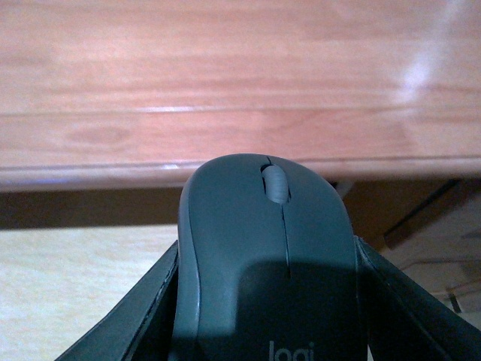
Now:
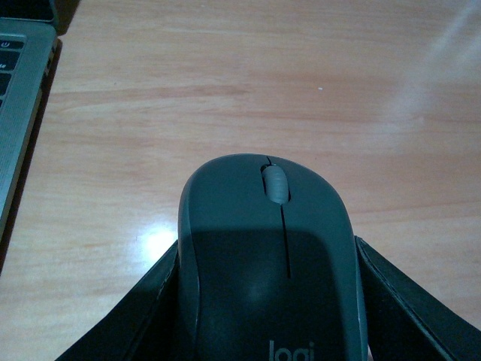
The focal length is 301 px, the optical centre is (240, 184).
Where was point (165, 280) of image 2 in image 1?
on the gripper
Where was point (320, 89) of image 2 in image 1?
out of view
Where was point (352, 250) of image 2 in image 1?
on the gripper
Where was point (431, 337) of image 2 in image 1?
on the gripper
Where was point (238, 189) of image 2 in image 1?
moved
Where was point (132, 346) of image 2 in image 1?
on the gripper
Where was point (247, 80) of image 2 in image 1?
out of view
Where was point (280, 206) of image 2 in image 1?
moved
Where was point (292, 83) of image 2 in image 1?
out of view
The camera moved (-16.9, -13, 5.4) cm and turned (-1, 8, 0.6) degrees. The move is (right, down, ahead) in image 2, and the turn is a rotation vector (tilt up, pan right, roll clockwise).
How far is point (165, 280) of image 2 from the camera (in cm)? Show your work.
Match in image 1: it moves with the camera, so can't triangulate
Estimated depth ≈ 7.8 cm
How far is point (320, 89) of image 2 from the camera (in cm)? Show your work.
Match in image 1: out of view, so can't triangulate
Estimated depth ≈ 21.1 cm
